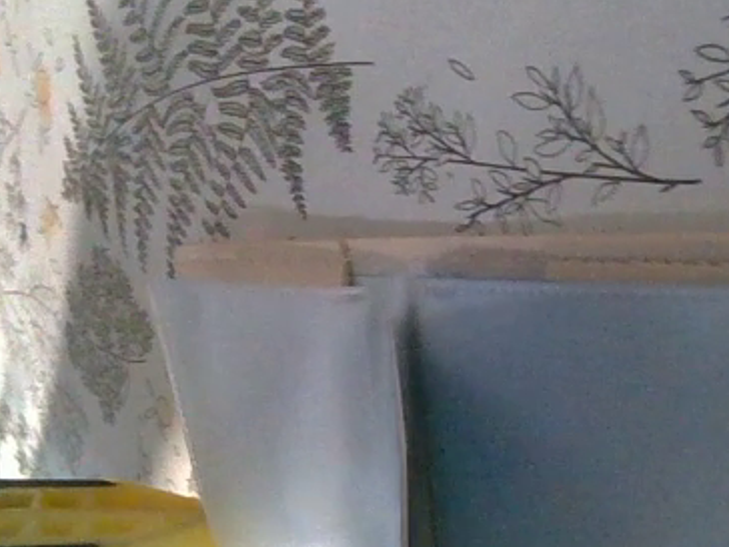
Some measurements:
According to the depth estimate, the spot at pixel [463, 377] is 0.123 meters from the camera.
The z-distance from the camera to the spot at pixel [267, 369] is 0.166 meters.
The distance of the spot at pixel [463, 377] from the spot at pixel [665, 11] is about 0.060 meters.
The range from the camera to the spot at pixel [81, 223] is 0.256 meters.
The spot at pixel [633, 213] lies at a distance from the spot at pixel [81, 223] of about 0.201 meters.
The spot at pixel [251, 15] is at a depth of 0.164 meters.
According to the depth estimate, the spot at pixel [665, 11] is 0.093 meters from the camera.
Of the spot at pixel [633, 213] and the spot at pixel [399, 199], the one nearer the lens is the spot at pixel [633, 213].
